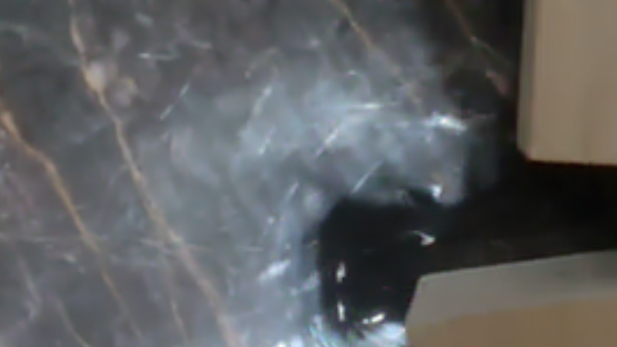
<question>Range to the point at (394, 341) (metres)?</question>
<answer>Close to 0.271 m.</answer>
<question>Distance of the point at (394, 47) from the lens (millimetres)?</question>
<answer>266 mm from the camera.</answer>
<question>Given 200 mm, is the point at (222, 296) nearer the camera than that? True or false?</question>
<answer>false</answer>
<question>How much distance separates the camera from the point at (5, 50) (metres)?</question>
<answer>Maybe 0.279 m.</answer>
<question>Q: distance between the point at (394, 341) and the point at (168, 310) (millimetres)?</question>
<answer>Around 59 mm, point to point.</answer>
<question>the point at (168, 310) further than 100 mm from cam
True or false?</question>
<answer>true</answer>
